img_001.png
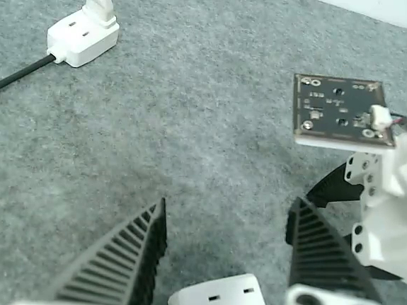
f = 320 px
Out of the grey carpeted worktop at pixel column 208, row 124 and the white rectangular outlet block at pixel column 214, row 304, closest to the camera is the white rectangular outlet block.
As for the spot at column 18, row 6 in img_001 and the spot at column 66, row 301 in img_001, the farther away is the spot at column 18, row 6 in img_001.
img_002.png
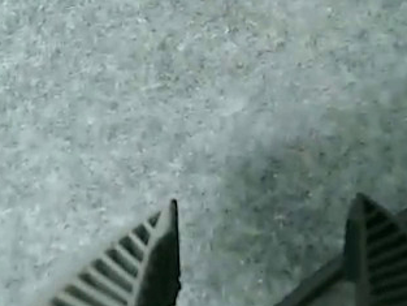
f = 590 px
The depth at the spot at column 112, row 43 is 20 centimeters.
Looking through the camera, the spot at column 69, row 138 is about 20 centimeters away.
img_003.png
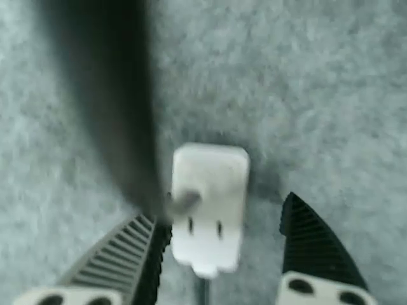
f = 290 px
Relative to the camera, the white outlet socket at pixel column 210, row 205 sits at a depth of 12 centimeters.
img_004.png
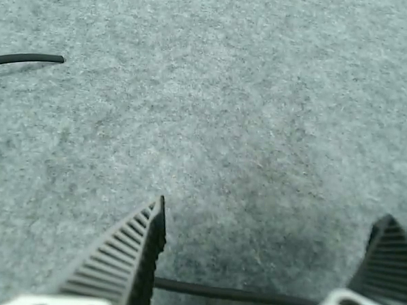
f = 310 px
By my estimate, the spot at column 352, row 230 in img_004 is 19 centimeters from the camera.
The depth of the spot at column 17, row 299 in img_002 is 19 centimeters.
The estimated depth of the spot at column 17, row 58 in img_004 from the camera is 20 centimeters.
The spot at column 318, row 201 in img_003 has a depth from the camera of 13 centimeters.
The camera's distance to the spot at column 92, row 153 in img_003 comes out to 14 centimeters.
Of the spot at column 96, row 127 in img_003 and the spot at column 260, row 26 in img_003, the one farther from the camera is the spot at column 96, row 127 in img_003.
